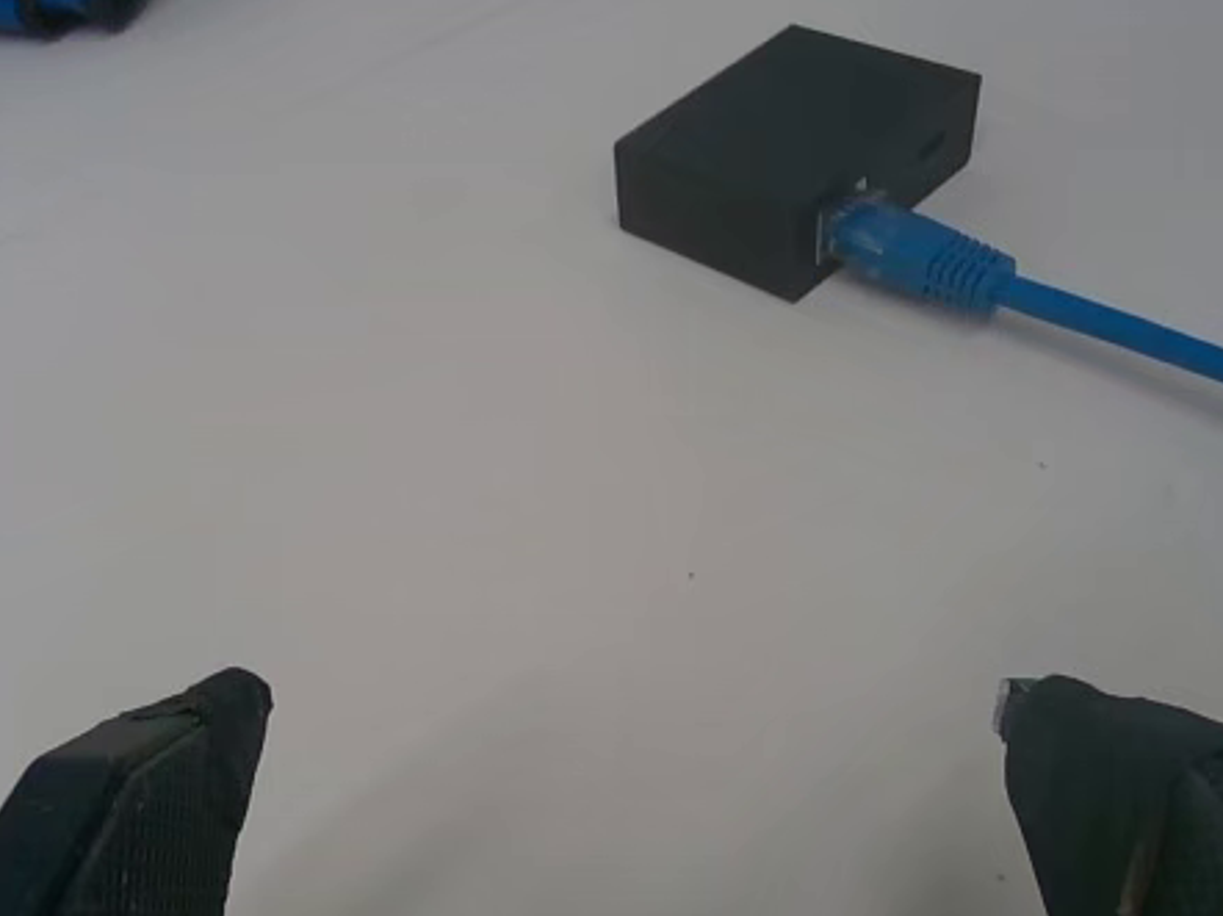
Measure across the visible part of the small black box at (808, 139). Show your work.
Actual size ≈ 6.0 cm
Endpoints: (673, 248), (911, 58)
Size in the image = √((911 − 673)² + (248 − 58)²) = 305 px
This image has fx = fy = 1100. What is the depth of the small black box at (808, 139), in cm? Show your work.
Depth = focal length × actual size / size in the image = 1100 × 6.0 / 305 = 21.6 cm
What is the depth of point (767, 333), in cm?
19.6
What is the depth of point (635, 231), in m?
0.22
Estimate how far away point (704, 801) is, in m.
0.13
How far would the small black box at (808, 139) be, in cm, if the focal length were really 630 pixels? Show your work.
Depth = focal length × actual size / size in the image = 630 × 6.0 / 305 = 12.4 cm
